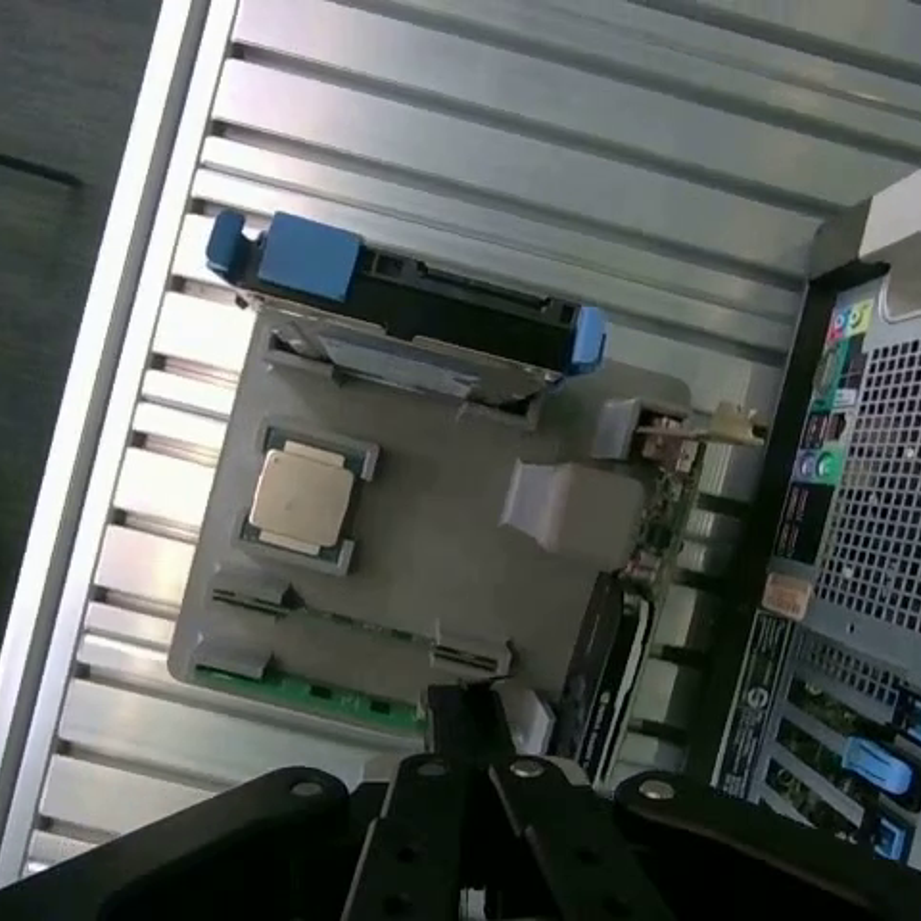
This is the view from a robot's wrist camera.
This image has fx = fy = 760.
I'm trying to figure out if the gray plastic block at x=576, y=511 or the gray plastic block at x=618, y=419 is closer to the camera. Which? It looks like the gray plastic block at x=576, y=511 is nearer.
